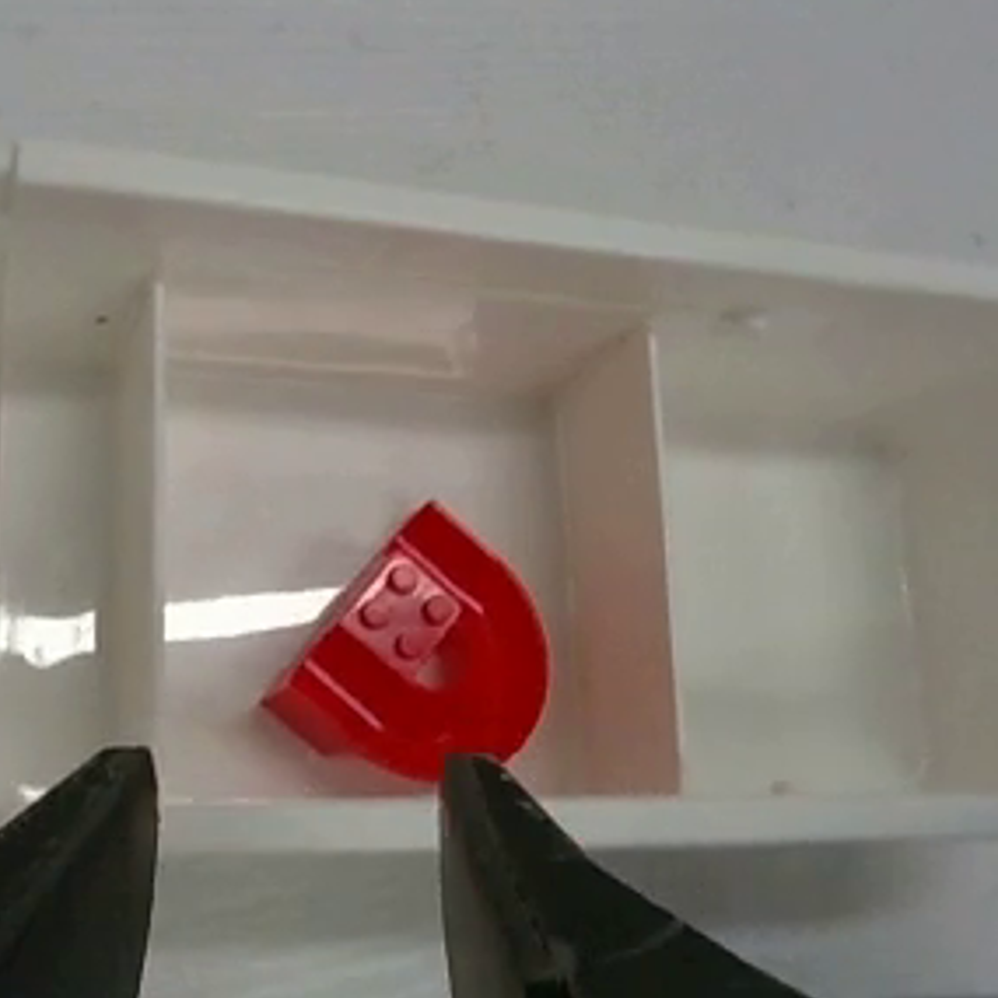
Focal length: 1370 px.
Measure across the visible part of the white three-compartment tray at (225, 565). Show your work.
Real span ≈ 9.6 cm
Opposite edges: (225, 169), (225, 845)
Span in the image = 845 − 169 = 676 px
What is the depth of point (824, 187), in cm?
31.1
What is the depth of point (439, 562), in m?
0.250
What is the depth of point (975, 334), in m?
0.248
